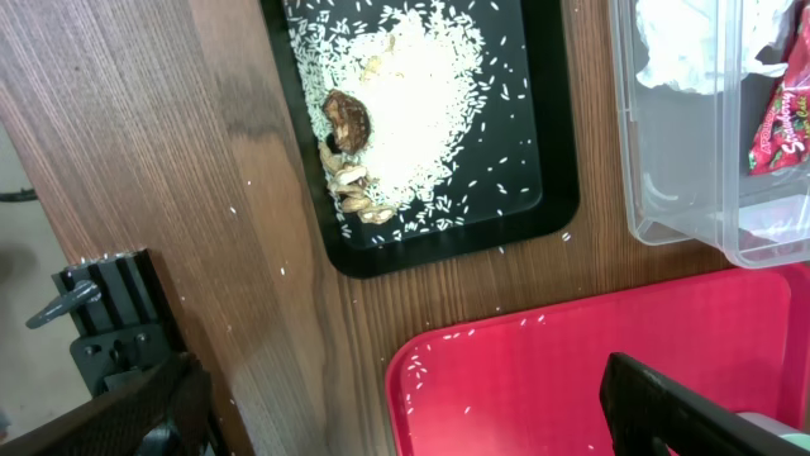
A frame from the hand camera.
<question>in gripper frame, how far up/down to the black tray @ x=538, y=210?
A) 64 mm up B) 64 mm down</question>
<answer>B) 64 mm down</answer>
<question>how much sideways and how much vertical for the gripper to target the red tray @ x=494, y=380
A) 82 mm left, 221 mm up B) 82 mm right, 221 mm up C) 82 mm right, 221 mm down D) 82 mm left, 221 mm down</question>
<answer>C) 82 mm right, 221 mm down</answer>
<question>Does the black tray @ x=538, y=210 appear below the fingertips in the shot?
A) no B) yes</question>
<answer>A) no</answer>
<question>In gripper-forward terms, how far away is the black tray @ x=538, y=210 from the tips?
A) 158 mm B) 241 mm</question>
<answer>B) 241 mm</answer>
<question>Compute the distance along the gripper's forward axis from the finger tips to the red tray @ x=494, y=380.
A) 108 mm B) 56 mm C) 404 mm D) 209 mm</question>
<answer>D) 209 mm</answer>
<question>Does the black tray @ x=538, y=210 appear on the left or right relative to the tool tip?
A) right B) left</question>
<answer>A) right</answer>
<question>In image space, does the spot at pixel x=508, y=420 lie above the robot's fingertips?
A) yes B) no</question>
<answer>B) no</answer>
